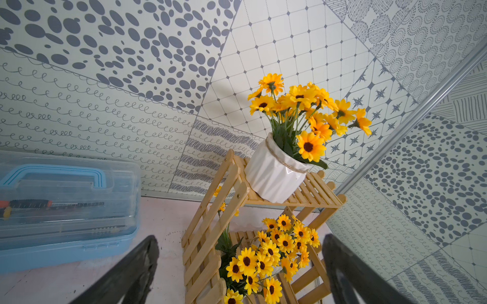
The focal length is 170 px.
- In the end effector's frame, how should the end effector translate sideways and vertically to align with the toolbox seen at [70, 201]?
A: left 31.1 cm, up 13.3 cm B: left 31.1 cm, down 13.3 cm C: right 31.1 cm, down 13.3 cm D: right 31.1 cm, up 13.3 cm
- B
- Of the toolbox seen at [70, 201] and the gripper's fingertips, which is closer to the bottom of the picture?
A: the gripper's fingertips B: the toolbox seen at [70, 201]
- A
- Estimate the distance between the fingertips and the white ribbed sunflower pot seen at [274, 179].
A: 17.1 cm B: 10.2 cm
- A
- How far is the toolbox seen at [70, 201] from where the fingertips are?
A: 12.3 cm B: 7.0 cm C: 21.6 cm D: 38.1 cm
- D
